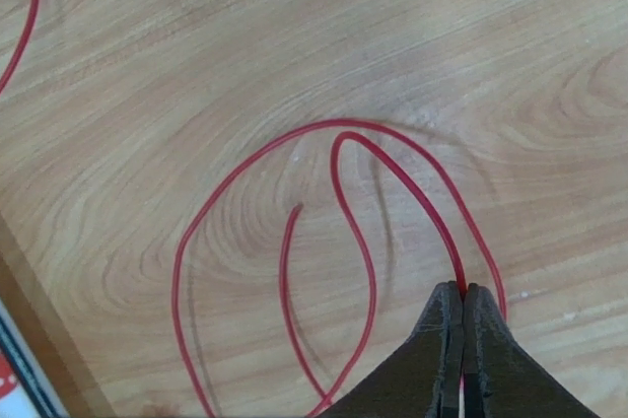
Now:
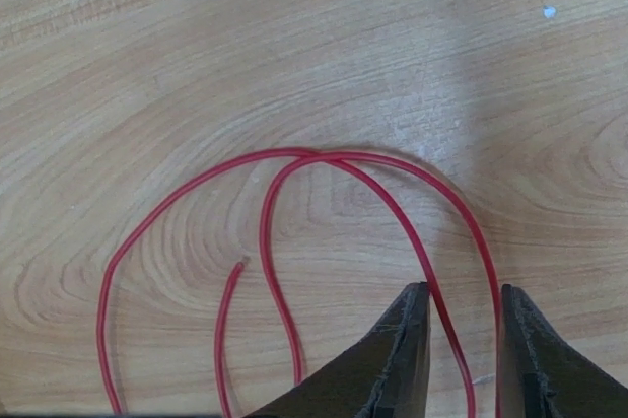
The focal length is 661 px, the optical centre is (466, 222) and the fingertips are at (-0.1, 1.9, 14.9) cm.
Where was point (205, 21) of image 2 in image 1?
[244, 35]
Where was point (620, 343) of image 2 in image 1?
[607, 256]
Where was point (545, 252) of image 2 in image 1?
[536, 187]
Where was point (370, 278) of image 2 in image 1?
[397, 228]
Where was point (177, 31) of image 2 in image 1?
[222, 46]
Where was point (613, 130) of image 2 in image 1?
[577, 79]
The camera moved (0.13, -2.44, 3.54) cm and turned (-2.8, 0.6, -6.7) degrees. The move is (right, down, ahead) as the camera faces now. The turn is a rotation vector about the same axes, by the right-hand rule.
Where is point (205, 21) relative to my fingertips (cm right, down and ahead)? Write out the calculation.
In image 1: (244, 35)
Lens distortion: small
Without the rotation = (244, 35) rotated by (2.8, -0.6, 6.7) degrees = (258, -27)
Parallax in x = 258 - 205 = 53 px
Pixels from centre = 258 - 466 = -208 px
Depth = (focal length × move right - pixels from centre × move ahead) / parallax = (661 × 0.13 - (-208) × 3.54) / 53 = (85.93 - (-736.32)) / 53 = 822.25 / 53 = 15.5 cm
Right of the camera = (x - centre x) × depth / focal length = (205 - 466) × 15.5 / 661 = -6.1 cm
Down from the camera = (y - centre y) × depth / focal length = (21 - 222) × 15.5 / 661 = -4.7 cm
From the fingertips = (right, down, depth) - fingertips = (-6.1, -4.7, 15.5) - (-0.1, 1.9, 14.9) = (-6.0, -6.6, 0.6) cm
Between the fingers? no
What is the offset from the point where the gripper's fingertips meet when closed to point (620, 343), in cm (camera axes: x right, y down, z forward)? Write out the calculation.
In image 1: (607, 256)
Lens distortion: small
Without the rotation = (607, 256) rotated by (2.8, -0.6, 6.7) degrees = (597, 239)
Parallax in y = 239 - 343 = -104 px
Pixels from centre = 239 - 222 = 17 px
Depth = (focal length × move down - pixels from centre × move ahead) / parallax = (661 × (-2.44) - 17 × 3.54) / (-104) = (-1612.84 - 60.18) / (-104) = -1673.02 / (-104) = 16.1 cm
Right of the camera = (x - centre x) × depth / focal length = (620 - 466) × 16.1 / 661 = 3.8 cm
Down from the camera = (y - centre y) × depth / focal length = (343 - 222) × 16.1 / 661 = 2.9 cm
From the fingertips = (right, down, depth) - fingertips = (3.8, 2.9, 16.1) - (-0.1, 1.9, 14.9) = (3.9, 1.0, 1.2) cm
Between the fingers? maybe
